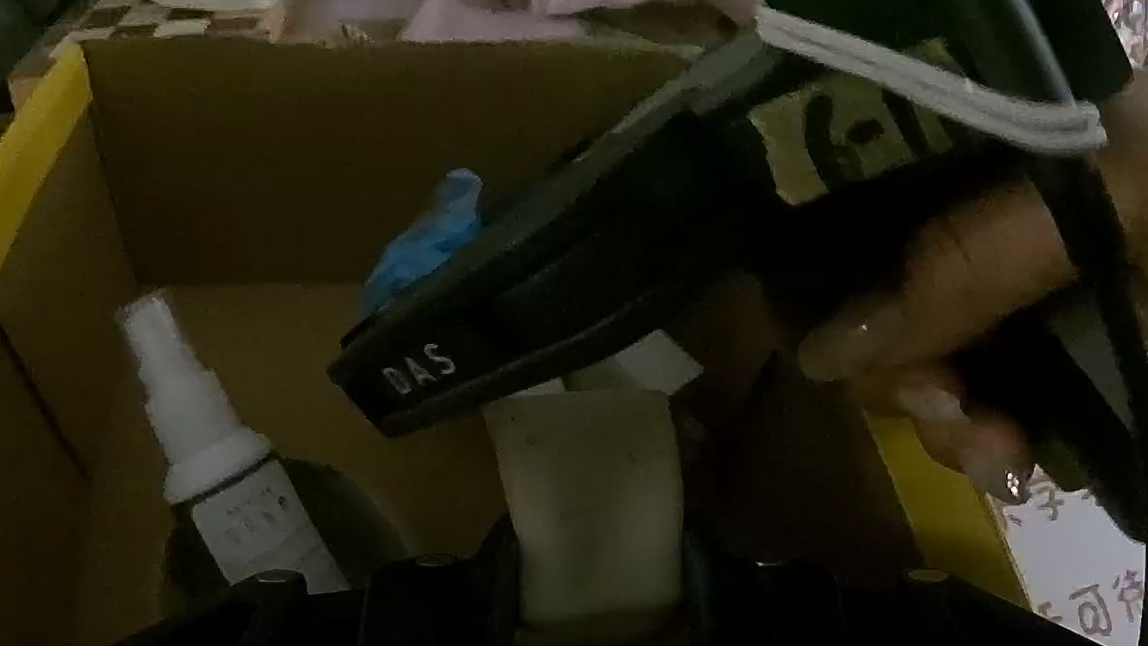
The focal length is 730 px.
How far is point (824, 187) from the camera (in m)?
0.083
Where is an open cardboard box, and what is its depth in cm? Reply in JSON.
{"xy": [27, 305], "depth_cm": 16.1}
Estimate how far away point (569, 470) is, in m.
0.114
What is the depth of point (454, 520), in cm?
23.7
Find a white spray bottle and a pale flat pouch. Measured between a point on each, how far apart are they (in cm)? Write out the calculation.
White spray bottle: at (217, 451), depth ~ 16.0 cm
Pale flat pouch: at (590, 504), depth ~ 11.2 cm
Gap across the image ~ 9.4 cm
Depth gap = 16.0 - 11.2 = 4.8 cm
Total distance = sqrt(gap across the image**2 + depth gap**2) = sqrt(9.4**2 + 4.8**2) = 10.6 cm
